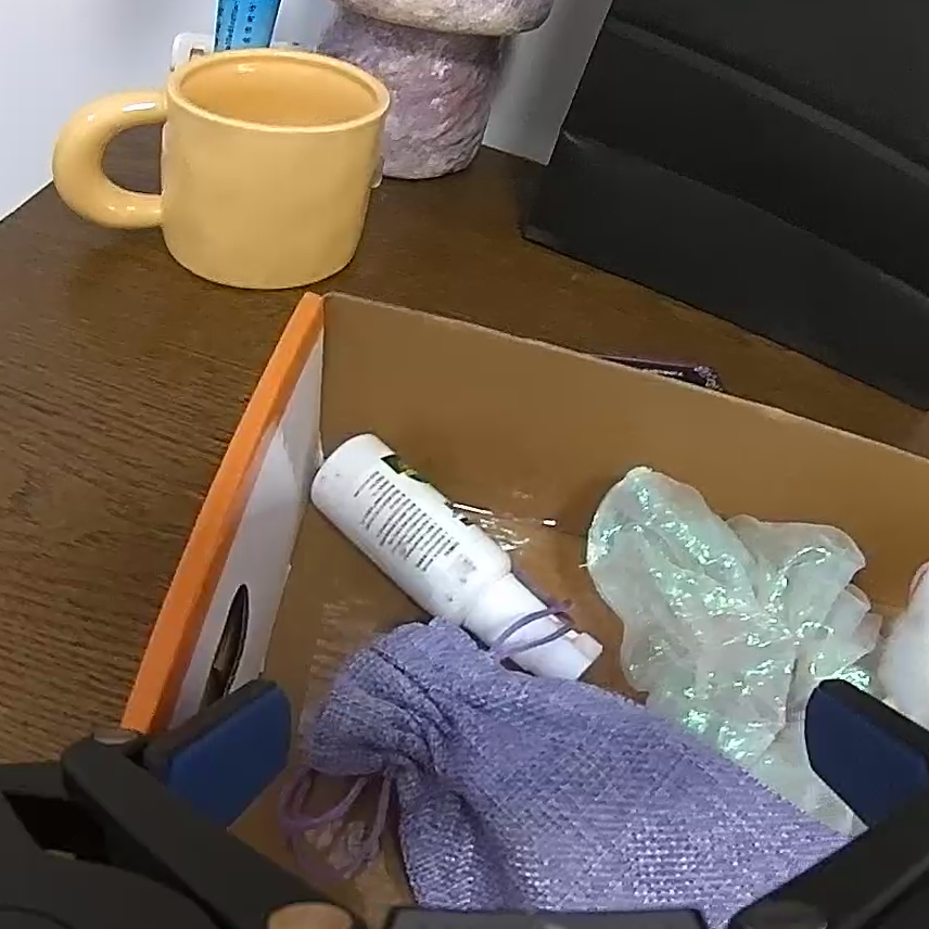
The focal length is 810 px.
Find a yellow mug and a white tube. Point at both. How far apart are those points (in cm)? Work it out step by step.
Yellow mug: at (263, 172), depth ≈ 28.2 cm
White tube: at (427, 542), depth ≈ 22.8 cm
Gap in the image plane ≈ 15.6 cm
Depth gap = 28.2 - 22.8 = 5.4 cm
Straight-line distance = √(gap in the image plane² + depth gap²) = √(15.6² + 5.4²) = 16.5 cm
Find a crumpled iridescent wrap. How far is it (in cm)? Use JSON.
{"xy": [721, 607], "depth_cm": 22.4}
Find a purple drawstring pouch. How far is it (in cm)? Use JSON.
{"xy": [557, 801], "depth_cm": 17.1}
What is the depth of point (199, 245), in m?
0.306
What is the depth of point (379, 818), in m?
0.185
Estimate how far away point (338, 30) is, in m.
0.371
